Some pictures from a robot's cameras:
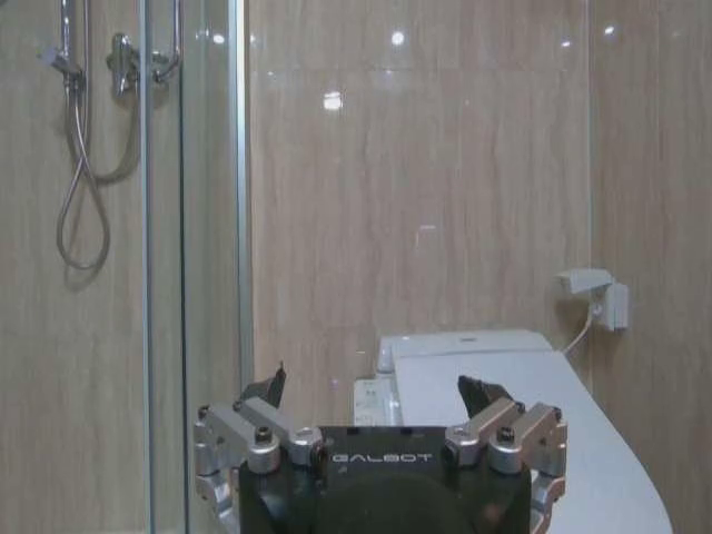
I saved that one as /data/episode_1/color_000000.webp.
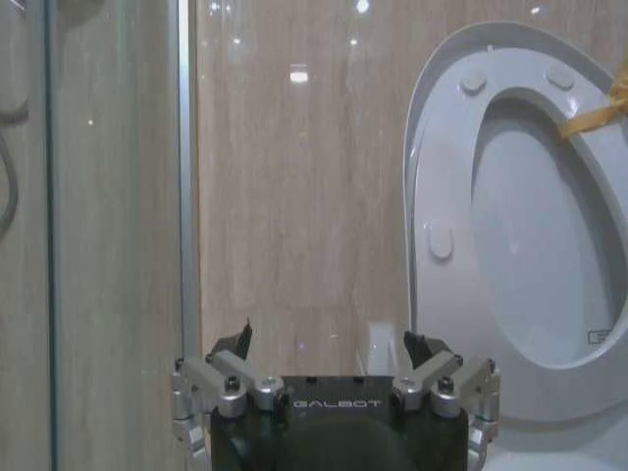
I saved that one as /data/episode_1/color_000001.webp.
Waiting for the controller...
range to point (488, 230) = 472 millimetres
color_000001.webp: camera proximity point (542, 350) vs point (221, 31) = point (542, 350)
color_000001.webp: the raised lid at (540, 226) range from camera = 472 millimetres
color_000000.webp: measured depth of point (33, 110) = 1025 millimetres
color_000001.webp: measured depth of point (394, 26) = 775 millimetres
